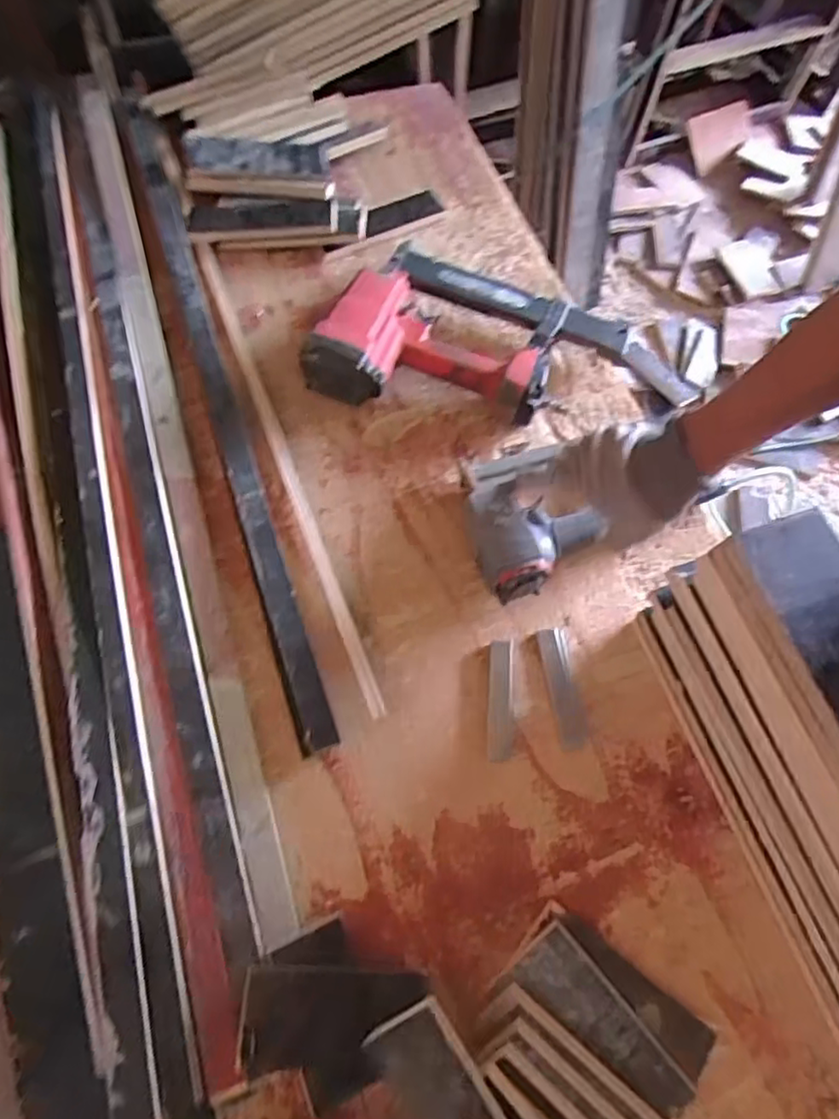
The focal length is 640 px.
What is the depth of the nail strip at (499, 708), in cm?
60.5
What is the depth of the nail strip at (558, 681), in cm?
61.6
